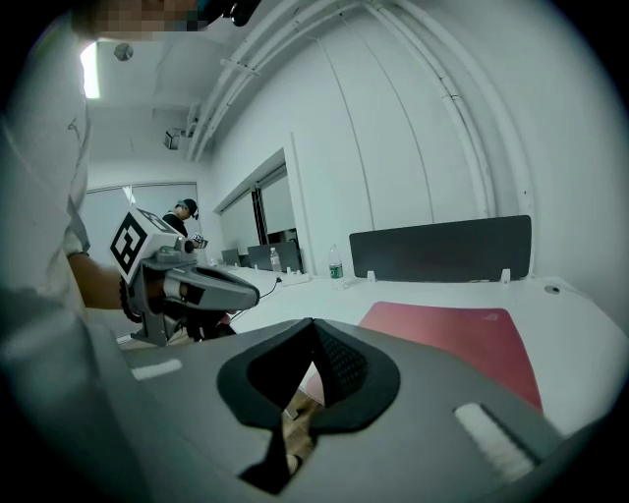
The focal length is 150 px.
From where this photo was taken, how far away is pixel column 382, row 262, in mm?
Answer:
664 mm
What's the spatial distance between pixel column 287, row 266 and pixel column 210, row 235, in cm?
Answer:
217.4 cm
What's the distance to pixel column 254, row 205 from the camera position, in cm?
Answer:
174.3 cm
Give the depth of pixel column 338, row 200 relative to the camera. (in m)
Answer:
0.877 m
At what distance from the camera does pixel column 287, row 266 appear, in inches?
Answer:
44.7 in
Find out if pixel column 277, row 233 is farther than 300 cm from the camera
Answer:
no
